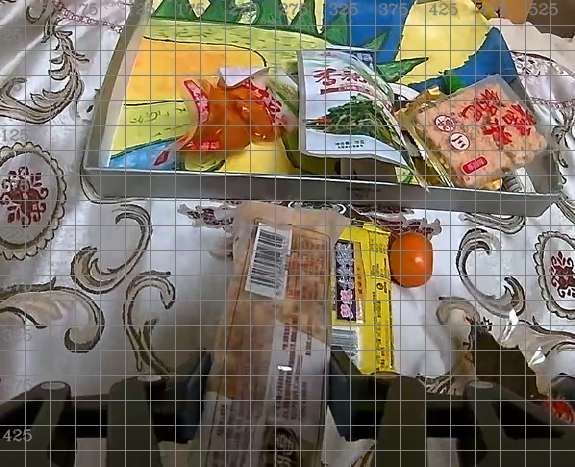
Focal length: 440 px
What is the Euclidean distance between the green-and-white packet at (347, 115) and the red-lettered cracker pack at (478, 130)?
around 4.5 inches
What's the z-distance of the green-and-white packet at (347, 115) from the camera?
around 10.9 inches
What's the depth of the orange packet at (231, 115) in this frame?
around 11.7 inches
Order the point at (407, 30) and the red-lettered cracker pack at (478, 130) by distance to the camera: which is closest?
the red-lettered cracker pack at (478, 130)
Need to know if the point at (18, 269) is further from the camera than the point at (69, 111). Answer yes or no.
no
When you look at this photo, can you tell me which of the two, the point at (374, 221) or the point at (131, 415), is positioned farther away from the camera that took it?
the point at (374, 221)
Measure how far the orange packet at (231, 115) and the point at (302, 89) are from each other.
around 2.1 inches
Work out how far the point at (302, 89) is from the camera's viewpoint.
around 11.9 inches
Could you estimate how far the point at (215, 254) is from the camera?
around 10.4 inches
